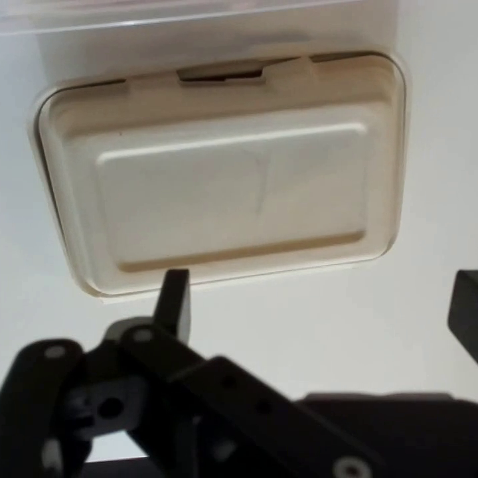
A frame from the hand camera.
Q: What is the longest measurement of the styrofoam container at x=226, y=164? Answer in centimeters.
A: 22.4 centimeters end to end.
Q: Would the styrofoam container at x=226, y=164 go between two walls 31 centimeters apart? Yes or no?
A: yes
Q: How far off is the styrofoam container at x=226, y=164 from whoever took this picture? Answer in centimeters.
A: The styrofoam container at x=226, y=164 sits about 29.7 centimeters away.
